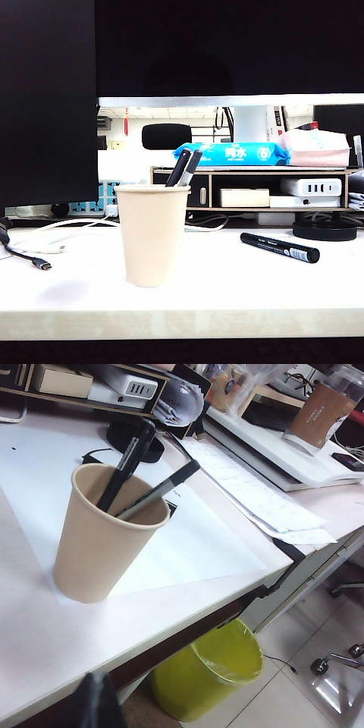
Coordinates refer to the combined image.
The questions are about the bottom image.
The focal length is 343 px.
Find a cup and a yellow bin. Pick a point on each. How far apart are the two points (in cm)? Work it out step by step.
Cup: pixel (98, 539), depth ≈ 23.6 cm
Yellow bin: pixel (210, 679), depth ≈ 83.0 cm
Offset in the image plane ≈ 38.7 cm
Depth offset = 83.0 − 23.6 = 59.4 cm
Total distance = √(offset in the image plane² + depth offset²) = √(38.7² + 59.4²) = 70.9 cm
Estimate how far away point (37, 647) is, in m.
0.24
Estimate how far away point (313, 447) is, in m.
0.88
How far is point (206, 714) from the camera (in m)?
0.98
